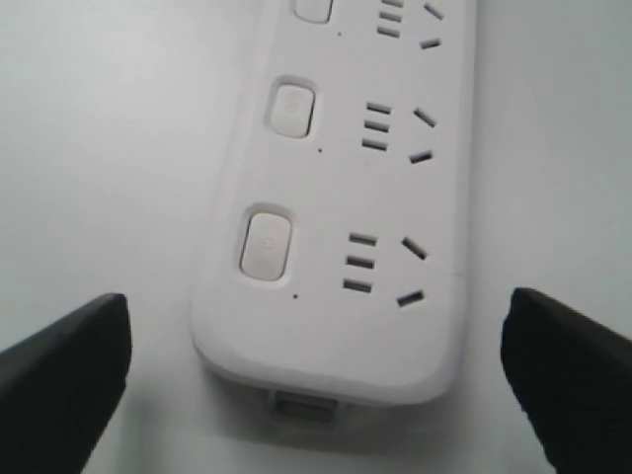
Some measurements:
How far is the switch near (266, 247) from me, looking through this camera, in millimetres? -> 124 millimetres
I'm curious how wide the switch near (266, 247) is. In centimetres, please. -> 1.2 centimetres
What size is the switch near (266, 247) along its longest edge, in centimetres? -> 1.9 centimetres
